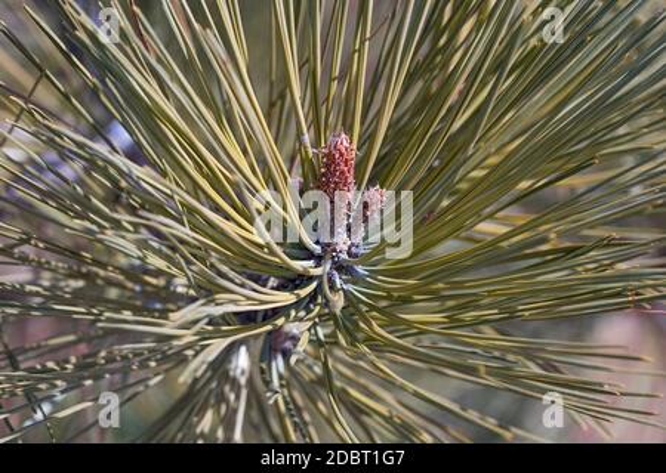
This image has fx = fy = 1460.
Give your best guess for how wide the reddish pollen cone at pixel x=338, y=164 is. Answer in a sentence. The physical width of the reddish pollen cone at pixel x=338, y=164 comes out to 1.0 cm.
How far does the reddish pollen cone at pixel x=338, y=164 lie from the point of view of this shot? Answer in a sentence. The distance between the camera and the reddish pollen cone at pixel x=338, y=164 comes out to 47.9 cm.
